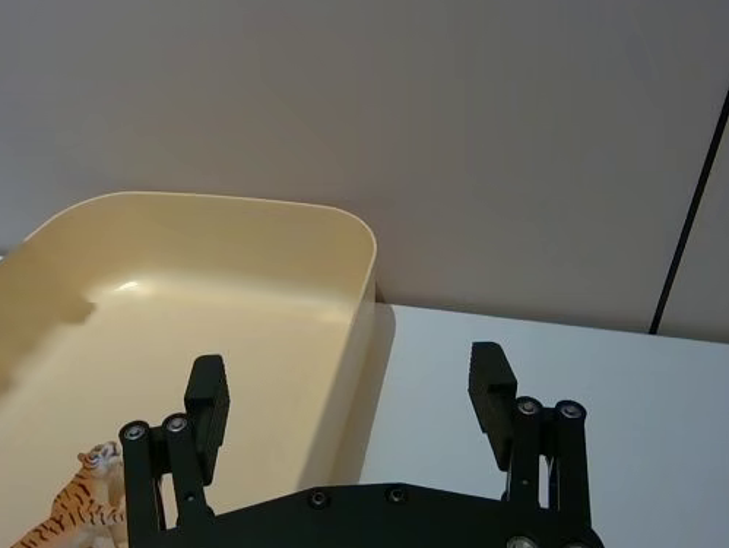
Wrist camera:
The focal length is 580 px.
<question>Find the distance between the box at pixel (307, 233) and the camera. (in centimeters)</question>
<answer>40.3 centimeters.</answer>
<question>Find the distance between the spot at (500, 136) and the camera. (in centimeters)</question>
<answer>33.9 centimeters.</answer>
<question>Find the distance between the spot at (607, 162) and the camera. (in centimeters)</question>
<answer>33.7 centimeters.</answer>
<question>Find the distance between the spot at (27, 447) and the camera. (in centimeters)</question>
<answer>35.1 centimeters.</answer>
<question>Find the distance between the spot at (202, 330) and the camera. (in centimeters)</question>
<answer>41.9 centimeters.</answer>
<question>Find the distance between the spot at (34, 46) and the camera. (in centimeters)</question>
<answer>35.9 centimeters.</answer>
